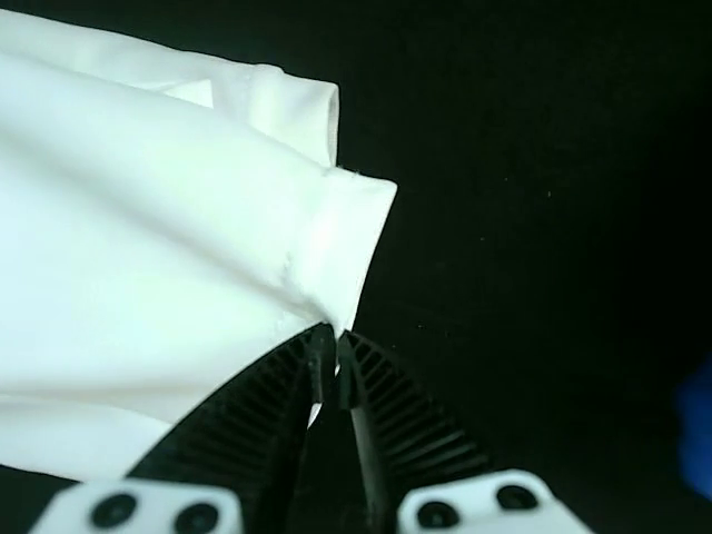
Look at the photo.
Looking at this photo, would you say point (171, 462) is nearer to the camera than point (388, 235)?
yes
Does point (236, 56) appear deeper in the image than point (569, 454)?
no
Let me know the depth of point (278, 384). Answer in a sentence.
It's about 10.8 cm away.
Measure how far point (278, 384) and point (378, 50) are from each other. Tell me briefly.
About 13.1 cm apart.
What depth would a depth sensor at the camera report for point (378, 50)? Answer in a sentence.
The camera is 18.5 cm from point (378, 50).
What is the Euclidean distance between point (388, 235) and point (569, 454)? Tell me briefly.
Straight line: 12.1 cm.
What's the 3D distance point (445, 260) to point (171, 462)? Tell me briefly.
Straight line: 13.7 cm.
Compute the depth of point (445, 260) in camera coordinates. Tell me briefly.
Around 19.9 cm.
